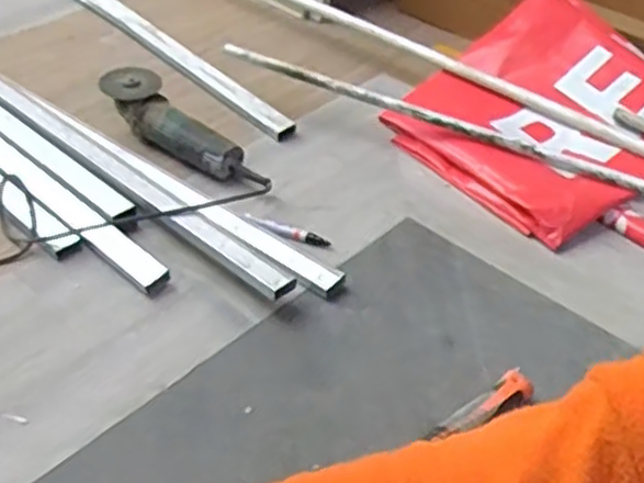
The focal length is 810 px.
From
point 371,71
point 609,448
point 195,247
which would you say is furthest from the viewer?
point 371,71

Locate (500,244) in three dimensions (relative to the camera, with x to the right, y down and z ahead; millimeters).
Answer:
(257, 5, 1152)

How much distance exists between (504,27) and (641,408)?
50.94 inches

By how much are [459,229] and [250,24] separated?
71.5 cm

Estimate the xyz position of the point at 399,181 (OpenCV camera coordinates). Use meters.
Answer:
(0.123, -0.093, 1.270)

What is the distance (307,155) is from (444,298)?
370mm

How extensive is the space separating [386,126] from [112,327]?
1.958 feet

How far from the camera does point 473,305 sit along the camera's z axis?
1078 millimetres

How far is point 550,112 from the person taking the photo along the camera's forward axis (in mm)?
1326

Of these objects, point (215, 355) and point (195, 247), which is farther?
point (195, 247)

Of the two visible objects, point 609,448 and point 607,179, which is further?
point 607,179

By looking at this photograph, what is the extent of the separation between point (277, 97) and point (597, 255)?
587 mm

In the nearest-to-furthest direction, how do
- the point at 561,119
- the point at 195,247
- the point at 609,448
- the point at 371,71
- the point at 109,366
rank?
1. the point at 609,448
2. the point at 109,366
3. the point at 195,247
4. the point at 561,119
5. the point at 371,71

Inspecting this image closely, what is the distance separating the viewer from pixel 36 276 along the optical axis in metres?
1.098

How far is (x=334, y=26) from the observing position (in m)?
1.603

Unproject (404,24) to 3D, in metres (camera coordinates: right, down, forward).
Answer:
(0.167, -0.435, 1.653)

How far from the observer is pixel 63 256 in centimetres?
112.3

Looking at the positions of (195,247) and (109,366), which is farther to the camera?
(195,247)

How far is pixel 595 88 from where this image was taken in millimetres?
1327

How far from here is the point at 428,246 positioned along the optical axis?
1154mm

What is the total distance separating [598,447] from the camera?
0.232m

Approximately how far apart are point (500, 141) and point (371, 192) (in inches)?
8.90

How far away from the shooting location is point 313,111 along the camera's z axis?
137.7 cm
